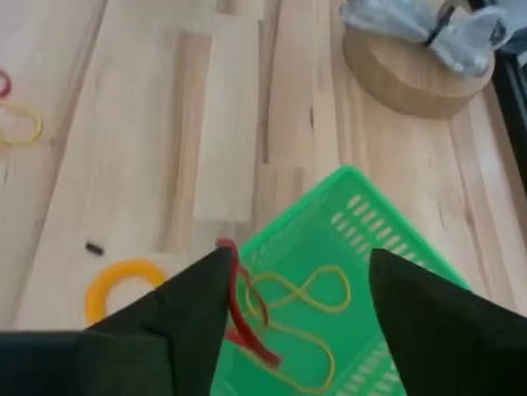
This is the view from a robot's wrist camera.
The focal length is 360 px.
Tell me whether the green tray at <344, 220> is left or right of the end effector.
Right
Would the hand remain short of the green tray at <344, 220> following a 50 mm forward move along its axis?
Yes
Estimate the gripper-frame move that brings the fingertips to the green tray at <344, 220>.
37 mm to the right, 45 mm down, 132 mm forward
